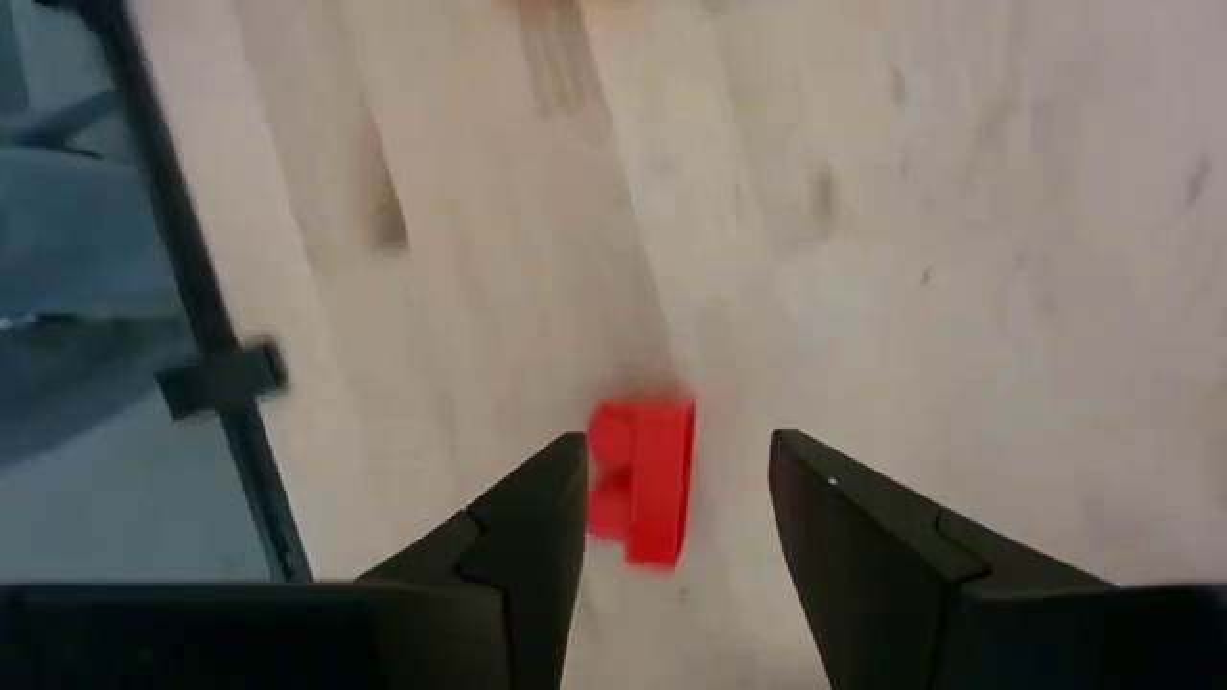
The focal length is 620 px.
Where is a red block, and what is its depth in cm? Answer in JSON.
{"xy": [641, 480], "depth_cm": 21.6}
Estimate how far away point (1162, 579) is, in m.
0.231
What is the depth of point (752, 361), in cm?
23.8
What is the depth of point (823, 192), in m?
0.227
